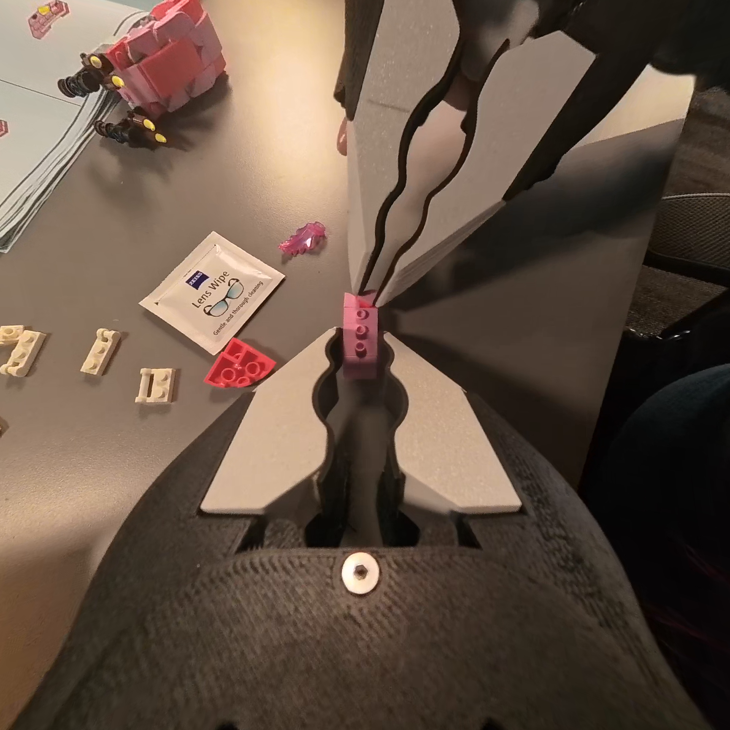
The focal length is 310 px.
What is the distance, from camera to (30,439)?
13.8 cm

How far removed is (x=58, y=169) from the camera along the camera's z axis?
180 mm

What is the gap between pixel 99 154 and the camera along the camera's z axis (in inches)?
7.30

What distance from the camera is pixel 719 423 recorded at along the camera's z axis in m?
0.171

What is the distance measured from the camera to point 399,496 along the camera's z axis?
7.8cm

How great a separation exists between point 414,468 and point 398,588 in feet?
0.088

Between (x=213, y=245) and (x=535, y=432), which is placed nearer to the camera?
(x=535, y=432)

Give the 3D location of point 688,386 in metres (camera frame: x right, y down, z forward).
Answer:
(0.225, 0.015, 0.213)

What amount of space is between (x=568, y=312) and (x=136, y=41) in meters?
0.271

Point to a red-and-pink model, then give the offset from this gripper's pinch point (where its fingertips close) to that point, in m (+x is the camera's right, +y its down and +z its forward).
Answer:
(165, 67), offset (-0.113, -0.154, 0.022)

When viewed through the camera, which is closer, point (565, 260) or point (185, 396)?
point (185, 396)

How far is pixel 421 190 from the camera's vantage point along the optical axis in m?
0.183

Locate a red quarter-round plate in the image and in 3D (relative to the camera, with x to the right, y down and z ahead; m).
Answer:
[239, 365], at (-0.060, 0.000, 0.145)

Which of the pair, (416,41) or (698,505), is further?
(698,505)

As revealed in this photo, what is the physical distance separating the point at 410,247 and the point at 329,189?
92mm

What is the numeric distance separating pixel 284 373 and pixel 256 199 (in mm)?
130

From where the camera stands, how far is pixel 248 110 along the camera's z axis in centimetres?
19.8

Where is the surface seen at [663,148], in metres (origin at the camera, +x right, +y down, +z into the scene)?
(0.191, -0.139, 0.196)

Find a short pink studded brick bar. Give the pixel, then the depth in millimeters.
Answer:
(360,338), 141 millimeters

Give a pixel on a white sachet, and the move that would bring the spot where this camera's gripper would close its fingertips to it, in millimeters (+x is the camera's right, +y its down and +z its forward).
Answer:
[211, 290], offset (-80, -23, 7)

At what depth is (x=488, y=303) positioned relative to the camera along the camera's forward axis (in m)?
0.163
